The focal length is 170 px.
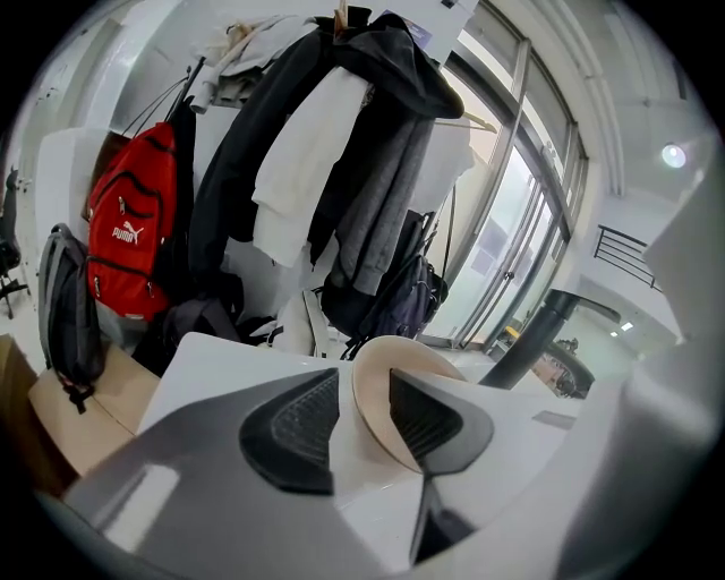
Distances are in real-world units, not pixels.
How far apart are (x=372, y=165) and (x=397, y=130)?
12.0 centimetres

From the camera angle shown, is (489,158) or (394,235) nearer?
(394,235)

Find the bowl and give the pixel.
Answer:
(404, 357)

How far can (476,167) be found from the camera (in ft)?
3.682

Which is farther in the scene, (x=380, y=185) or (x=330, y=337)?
(x=330, y=337)

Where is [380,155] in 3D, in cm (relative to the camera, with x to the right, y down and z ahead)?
(5.1, -33.4, 37.0)

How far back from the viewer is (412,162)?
0.369 m

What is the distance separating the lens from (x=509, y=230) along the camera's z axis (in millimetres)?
1479

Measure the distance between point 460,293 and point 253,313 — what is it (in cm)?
184.0

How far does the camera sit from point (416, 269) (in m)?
0.586

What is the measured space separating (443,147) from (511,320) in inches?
112.71

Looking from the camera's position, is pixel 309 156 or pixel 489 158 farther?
pixel 489 158

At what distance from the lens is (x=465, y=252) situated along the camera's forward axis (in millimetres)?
1385

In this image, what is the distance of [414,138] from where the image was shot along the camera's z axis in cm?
35.2

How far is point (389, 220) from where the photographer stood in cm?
40.2

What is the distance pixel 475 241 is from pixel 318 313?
1.514 m

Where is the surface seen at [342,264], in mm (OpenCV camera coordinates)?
(-45, -57, 433)

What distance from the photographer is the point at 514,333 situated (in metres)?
2.041
